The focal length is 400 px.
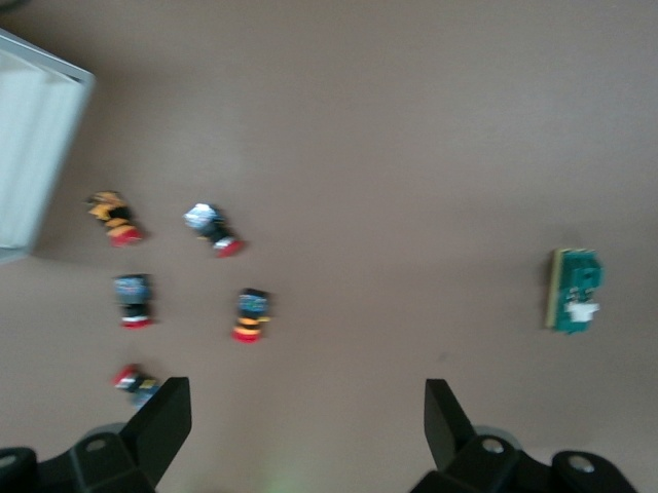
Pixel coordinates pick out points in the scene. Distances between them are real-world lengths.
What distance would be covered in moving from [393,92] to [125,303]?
48.7cm

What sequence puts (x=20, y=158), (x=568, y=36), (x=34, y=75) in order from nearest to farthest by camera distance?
(x=34, y=75) → (x=20, y=158) → (x=568, y=36)

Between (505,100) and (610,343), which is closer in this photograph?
(505,100)

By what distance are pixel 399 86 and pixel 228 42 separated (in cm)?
23.9

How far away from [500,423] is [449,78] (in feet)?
1.766

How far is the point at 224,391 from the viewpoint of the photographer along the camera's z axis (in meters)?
0.633

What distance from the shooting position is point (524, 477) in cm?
9.8

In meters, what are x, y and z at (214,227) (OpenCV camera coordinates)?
(-0.166, -0.033, 0.560)

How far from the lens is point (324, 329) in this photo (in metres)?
0.612

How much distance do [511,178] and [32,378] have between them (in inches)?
31.43

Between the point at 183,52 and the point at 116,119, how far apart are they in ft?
0.434

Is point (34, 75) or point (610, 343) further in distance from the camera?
point (610, 343)

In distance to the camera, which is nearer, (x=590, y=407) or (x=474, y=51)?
(x=474, y=51)

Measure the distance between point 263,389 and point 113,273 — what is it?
0.954 feet

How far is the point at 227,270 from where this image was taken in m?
0.595

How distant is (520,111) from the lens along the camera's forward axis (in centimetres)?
55.1

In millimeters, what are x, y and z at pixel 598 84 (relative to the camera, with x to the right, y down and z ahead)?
(368, -229, 544)

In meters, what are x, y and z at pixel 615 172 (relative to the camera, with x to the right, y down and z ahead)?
(0.407, -0.113, 0.567)

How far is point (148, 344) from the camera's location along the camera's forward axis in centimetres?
61.8

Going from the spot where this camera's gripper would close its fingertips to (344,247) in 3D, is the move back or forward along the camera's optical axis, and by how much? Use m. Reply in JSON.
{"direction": "forward", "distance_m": 0.423}

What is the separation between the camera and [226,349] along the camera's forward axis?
619mm

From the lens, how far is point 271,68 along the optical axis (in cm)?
54.0

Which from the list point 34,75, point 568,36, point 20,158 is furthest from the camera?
point 568,36

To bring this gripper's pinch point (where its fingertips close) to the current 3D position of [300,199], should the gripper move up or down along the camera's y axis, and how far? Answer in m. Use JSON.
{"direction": "up", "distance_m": 0.136}

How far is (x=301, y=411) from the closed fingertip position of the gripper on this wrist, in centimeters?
51.5

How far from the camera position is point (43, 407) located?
639 millimetres

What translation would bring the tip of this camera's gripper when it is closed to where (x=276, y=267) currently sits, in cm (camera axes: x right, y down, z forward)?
(-7.3, -3.8, 42.9)
